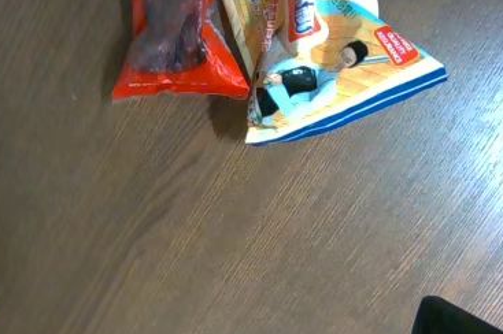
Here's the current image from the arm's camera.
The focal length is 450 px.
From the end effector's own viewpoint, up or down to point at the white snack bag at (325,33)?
Up
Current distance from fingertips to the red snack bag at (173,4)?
~253 mm
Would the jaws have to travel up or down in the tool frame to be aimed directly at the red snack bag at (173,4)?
Up
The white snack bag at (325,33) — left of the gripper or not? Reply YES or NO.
NO
